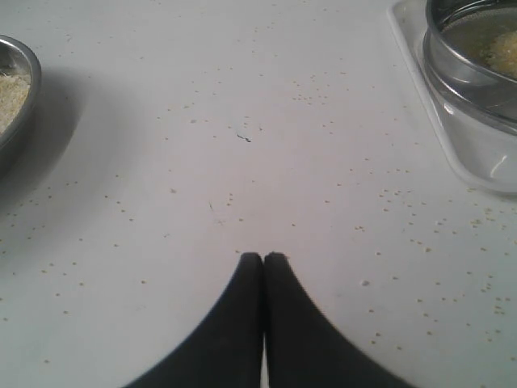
<question>For the white tray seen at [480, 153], what's the left/right correction for the gripper? Give it in millimeters.</question>
<answer>163 mm to the right</answer>
<question>Measured only along the gripper's pointing direction, how far away from the fingertips is the steel bowl seen at [18, 60]? Give it in millimeters.</question>
<answer>277 mm</answer>
<question>Calculate the tool-frame translation, excluding approach, that aligns the gripper with the steel bowl seen at [18, 60]. Give it in millimeters.</question>
<answer>218 mm to the left, 42 mm up</answer>
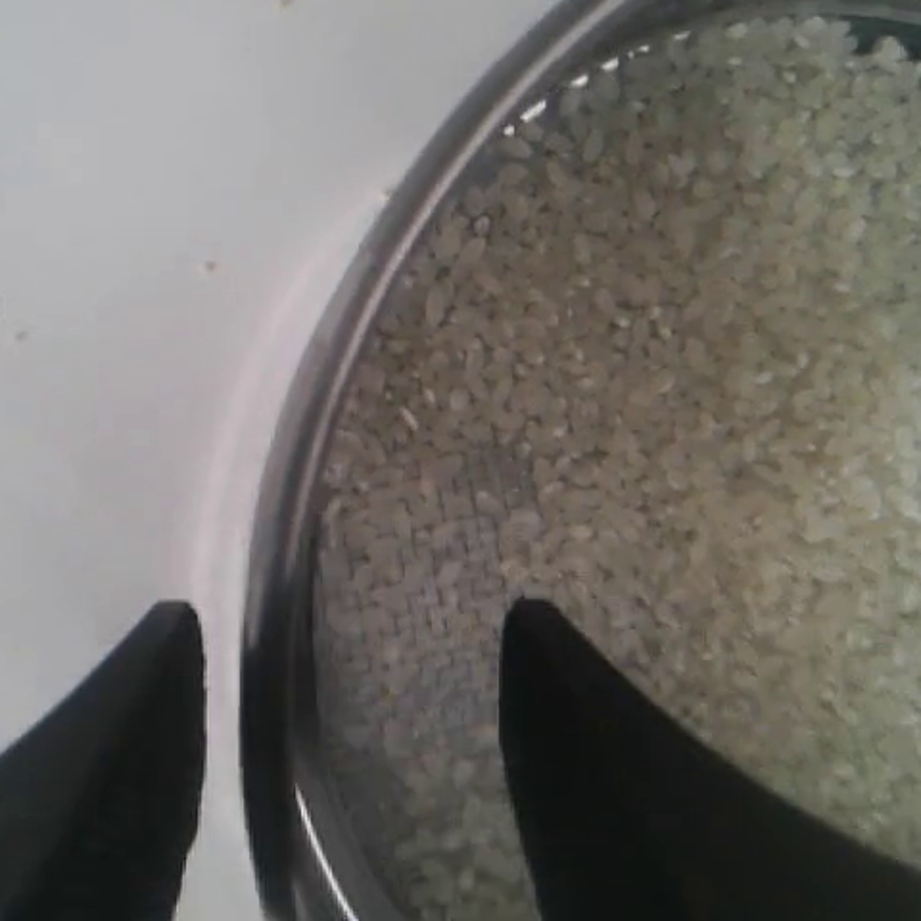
<question>For the sieve, what's the left/right correction for the gripper? Give it in millimeters.</question>
<answer>6 mm to the left</answer>
<question>Measured only along the gripper's pointing direction, how far away from the fingertips is the sieve? Give it in millimeters.</question>
<answer>9 mm</answer>
